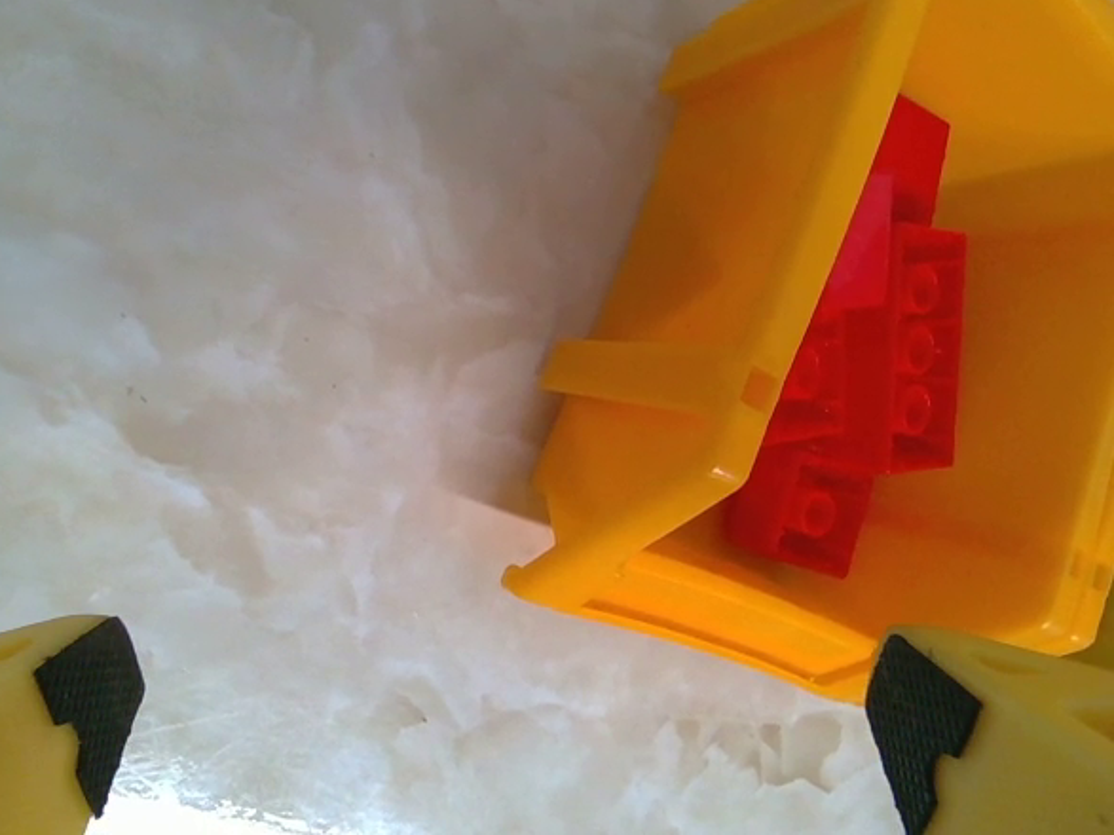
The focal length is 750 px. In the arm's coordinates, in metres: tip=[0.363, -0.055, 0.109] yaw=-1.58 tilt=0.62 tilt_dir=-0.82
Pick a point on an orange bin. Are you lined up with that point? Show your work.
Orange bin: at (976, 19)
Spot straight below the gripper: (315, 512)
Offset right in the picture ≈ 0.144 m
Offset up in the picture ≈ 0.119 m
Picture right, in the arm's axes = (cos(yaw), sin(yaw)) = (cos(-1.58), sin(-1.58)) = (-0.009, -1.000)
Picture up, in the arm's axes = (-sin(yaw), cos(yaw)) = (1.000, -0.009)
Move = offset right × picture right + offset up × picture up = 0.144 × (-0.009, -1.000) + 0.119 × (1.000, -0.009) = (0.118, -0.145) m
Target = tip + move = (0.363, -0.055) + (0.118, -0.145) = (0.481, -0.200) m
Length of the move = √(0.118² + (-0.145)²) = 0.187 m
Lined up (within 0.02 m)? 0.187 ≥ 0.02, so no
